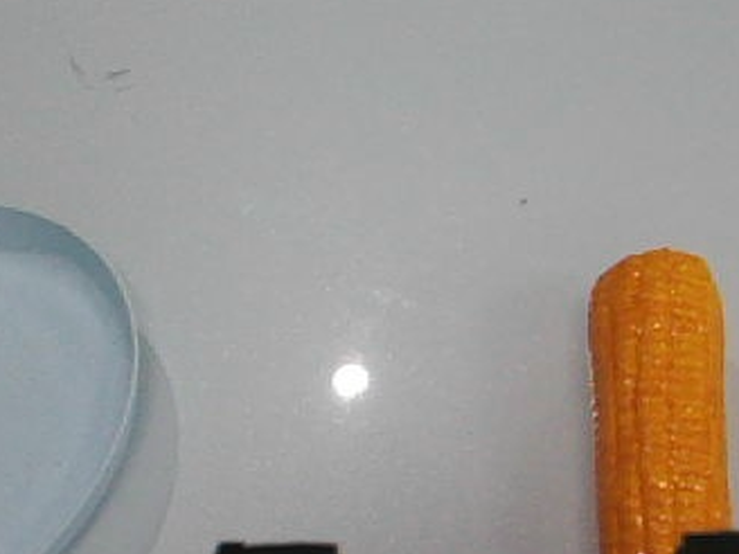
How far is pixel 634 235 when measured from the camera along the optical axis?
41.2 cm

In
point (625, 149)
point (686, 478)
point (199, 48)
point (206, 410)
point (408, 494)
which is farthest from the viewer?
point (199, 48)

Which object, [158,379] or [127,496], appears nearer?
[127,496]

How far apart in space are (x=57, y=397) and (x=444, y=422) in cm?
14.4

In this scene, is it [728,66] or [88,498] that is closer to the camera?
[88,498]

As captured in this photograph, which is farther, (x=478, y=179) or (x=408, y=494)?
(x=478, y=179)

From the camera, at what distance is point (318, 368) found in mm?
406

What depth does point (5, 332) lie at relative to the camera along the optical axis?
17.40 inches

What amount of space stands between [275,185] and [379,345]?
9.2 centimetres

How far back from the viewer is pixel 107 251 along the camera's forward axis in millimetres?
458

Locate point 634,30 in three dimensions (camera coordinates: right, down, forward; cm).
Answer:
(11.3, -10.6, 47.2)

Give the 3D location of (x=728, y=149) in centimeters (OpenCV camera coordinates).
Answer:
(14.1, -5.0, 42.6)

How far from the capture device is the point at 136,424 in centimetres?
40.7

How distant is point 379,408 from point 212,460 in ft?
0.20

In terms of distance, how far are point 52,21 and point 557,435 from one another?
1.058 feet

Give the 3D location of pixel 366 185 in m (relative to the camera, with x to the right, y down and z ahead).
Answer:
(-0.001, -0.037, 0.451)

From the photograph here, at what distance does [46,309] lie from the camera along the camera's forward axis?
44.5 cm

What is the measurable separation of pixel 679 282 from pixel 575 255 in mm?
71

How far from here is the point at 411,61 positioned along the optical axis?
48.7 centimetres

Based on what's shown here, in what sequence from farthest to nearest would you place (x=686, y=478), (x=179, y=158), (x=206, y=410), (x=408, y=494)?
(x=179, y=158) > (x=206, y=410) > (x=408, y=494) > (x=686, y=478)

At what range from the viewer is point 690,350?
331 millimetres

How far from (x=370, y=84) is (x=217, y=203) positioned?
85 mm

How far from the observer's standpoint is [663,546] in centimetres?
30.3
